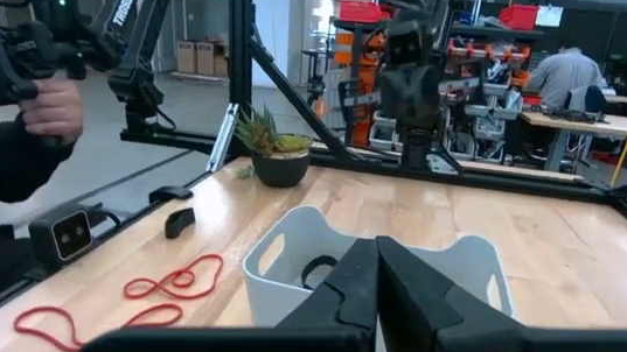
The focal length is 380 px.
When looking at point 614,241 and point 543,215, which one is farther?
point 543,215

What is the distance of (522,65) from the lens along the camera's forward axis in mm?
2003

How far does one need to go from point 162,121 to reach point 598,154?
4.02m

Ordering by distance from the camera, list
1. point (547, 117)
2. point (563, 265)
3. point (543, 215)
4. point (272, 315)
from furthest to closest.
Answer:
point (547, 117) > point (543, 215) > point (563, 265) > point (272, 315)

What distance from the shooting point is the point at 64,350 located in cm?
29.9

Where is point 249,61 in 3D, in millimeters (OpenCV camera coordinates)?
(-122, -221, 741)

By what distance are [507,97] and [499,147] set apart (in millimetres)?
293

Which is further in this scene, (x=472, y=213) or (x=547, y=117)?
(x=547, y=117)

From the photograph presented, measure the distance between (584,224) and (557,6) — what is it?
12.529 ft

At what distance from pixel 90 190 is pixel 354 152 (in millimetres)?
2322

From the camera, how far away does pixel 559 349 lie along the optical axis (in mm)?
32

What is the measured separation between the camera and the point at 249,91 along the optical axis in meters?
0.76

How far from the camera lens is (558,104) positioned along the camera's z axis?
240.2 centimetres

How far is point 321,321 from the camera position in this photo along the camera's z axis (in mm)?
60

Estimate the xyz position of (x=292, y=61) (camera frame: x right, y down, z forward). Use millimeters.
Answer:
(-257, -1444, 4820)

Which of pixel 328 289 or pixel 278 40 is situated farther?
pixel 278 40

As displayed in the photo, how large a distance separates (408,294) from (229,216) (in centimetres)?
48.4

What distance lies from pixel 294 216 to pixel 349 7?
7.939ft

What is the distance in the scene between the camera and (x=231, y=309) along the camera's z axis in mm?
353

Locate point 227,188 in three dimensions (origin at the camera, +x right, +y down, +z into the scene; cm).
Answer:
(-14.0, 2.0, 62.7)

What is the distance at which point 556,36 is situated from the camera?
11.270 feet

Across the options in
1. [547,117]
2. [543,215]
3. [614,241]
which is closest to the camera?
[614,241]

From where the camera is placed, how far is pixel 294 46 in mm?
4774
